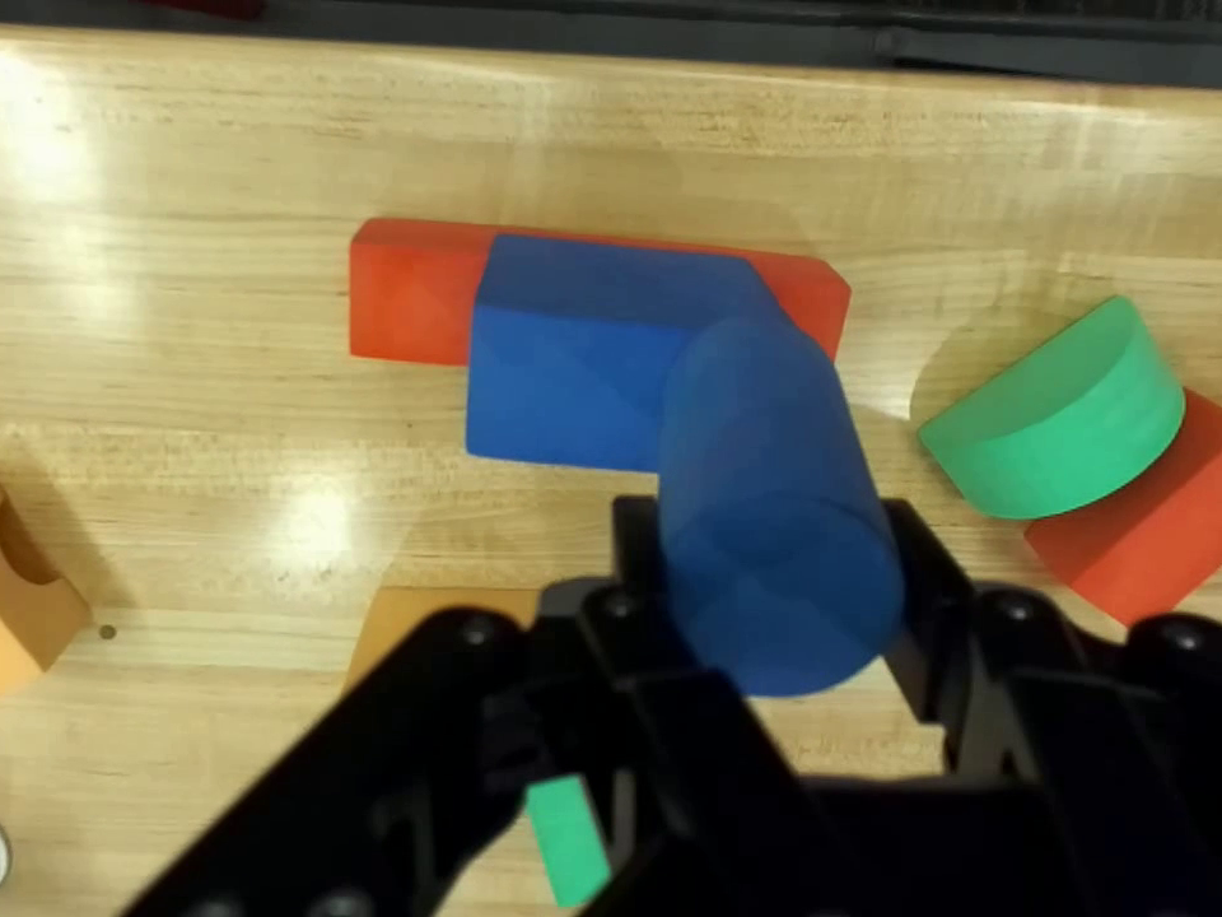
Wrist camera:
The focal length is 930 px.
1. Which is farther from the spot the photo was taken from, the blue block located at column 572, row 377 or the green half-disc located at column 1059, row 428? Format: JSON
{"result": "green half-disc"}
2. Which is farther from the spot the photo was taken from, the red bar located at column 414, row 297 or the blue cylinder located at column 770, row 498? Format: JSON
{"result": "red bar"}
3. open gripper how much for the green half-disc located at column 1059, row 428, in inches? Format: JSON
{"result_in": 2.1}
